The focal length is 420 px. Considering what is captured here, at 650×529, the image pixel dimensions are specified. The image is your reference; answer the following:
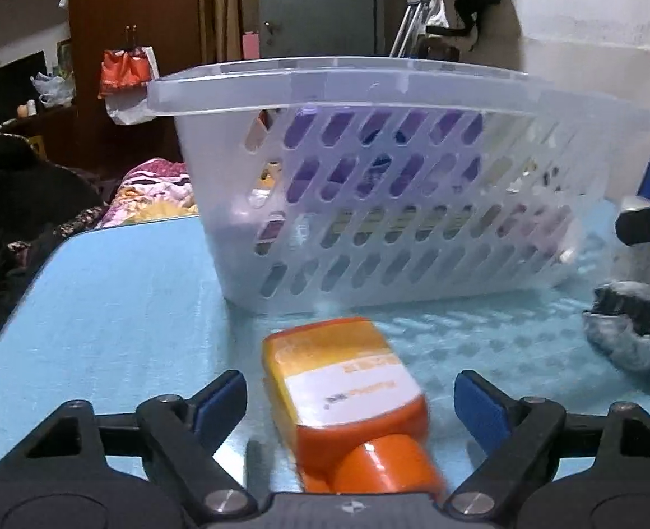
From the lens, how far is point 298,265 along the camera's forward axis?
8.54 inches

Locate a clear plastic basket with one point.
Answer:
(377, 175)

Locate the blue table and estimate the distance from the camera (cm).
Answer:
(124, 310), 23.7 cm

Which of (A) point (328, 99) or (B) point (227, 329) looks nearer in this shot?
(A) point (328, 99)

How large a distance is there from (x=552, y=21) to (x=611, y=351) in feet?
3.822

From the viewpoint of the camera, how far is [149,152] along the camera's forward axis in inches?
89.11

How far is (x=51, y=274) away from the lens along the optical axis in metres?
0.278

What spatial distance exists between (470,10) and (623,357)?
140.2 centimetres

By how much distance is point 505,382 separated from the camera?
18.4 cm

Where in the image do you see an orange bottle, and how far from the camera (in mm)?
[348, 394], 128 mm

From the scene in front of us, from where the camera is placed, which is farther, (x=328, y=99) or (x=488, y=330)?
(x=488, y=330)

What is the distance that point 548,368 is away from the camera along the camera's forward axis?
0.189m

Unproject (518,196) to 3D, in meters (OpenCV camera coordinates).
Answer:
(0.105, -0.038, 0.209)

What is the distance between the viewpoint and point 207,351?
8.16 inches

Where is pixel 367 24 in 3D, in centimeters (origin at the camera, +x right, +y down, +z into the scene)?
(26.4, -160.3, 245.4)

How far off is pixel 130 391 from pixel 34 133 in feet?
8.903

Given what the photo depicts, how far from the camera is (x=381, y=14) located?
7.946ft

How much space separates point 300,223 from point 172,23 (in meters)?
2.344

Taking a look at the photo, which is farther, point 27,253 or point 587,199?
point 27,253

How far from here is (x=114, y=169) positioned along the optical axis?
2.259 metres
